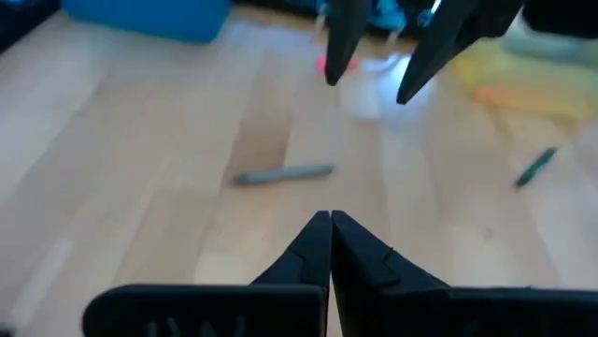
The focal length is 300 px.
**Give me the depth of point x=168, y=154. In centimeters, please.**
25.4 cm

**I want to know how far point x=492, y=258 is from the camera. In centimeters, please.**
24.4 cm

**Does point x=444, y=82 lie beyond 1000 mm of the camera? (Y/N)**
N

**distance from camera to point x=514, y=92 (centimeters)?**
36.3 cm

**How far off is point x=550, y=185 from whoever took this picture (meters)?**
0.308 m

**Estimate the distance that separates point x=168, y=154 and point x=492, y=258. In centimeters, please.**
28.2 cm

